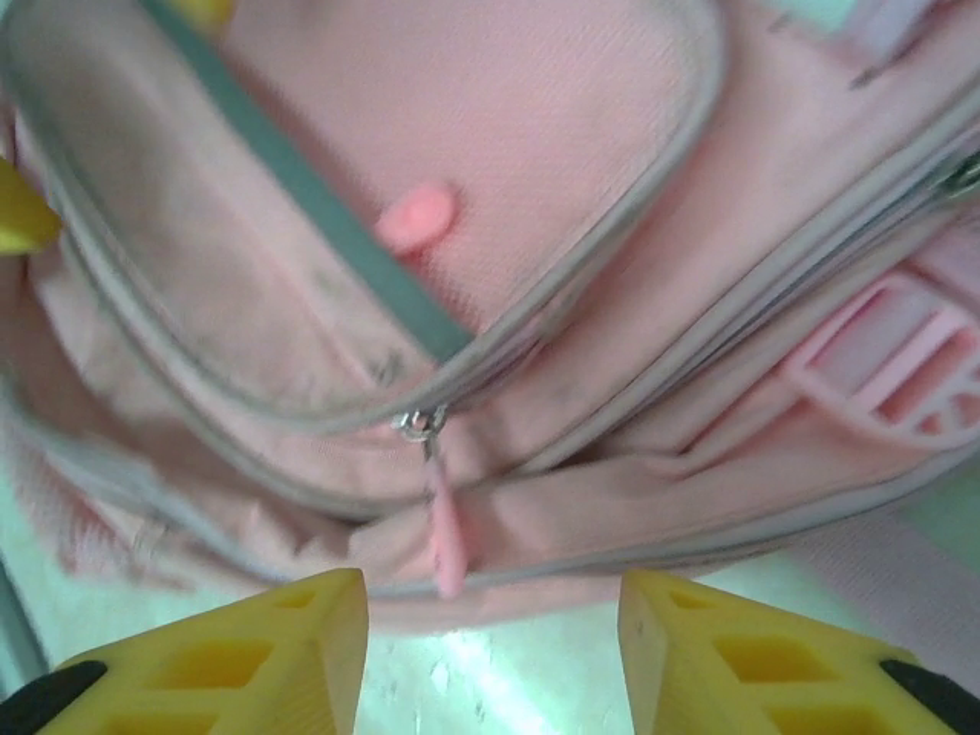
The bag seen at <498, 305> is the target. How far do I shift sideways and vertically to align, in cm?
Right 0cm and up 3cm
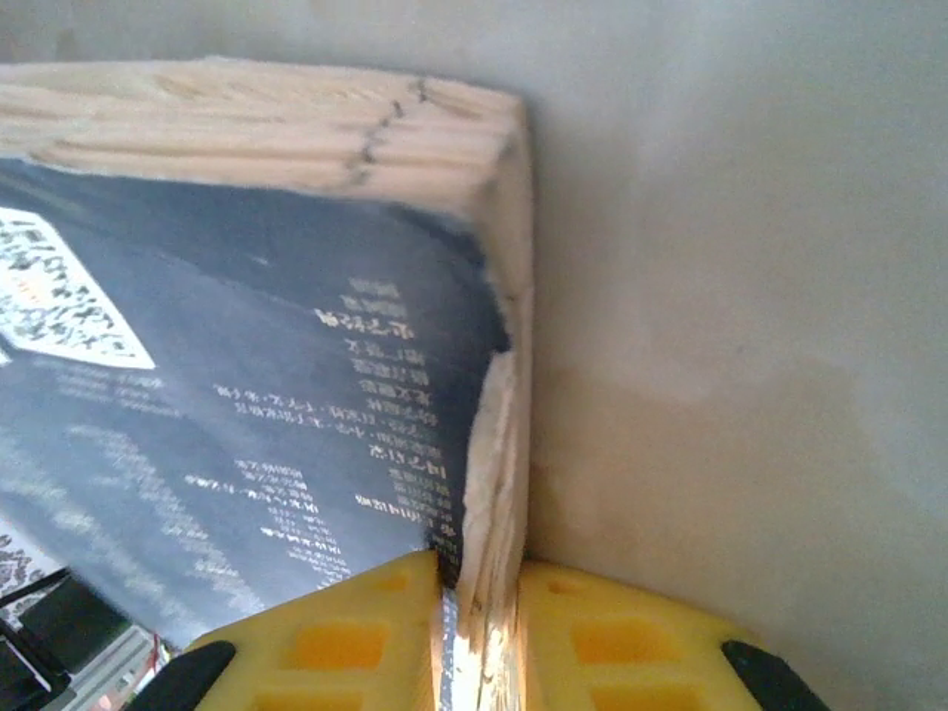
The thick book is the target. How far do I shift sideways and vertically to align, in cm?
Left 2cm and up 5cm
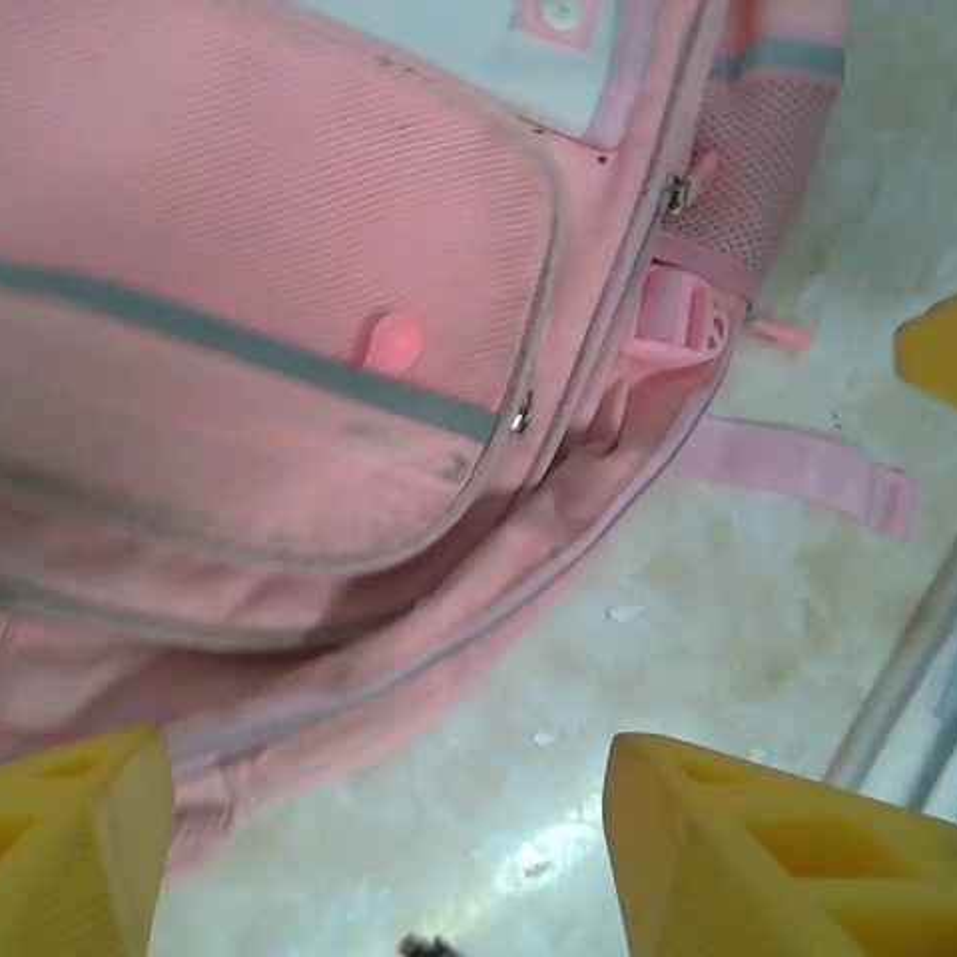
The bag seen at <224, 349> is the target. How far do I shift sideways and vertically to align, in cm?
Left 4cm and up 2cm
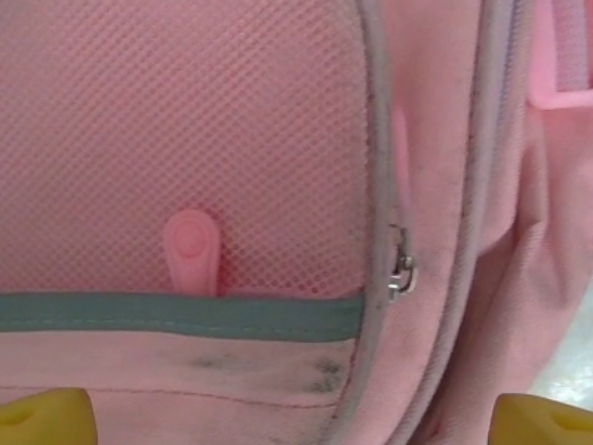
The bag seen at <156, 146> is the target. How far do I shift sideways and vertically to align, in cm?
Left 3cm and up 2cm
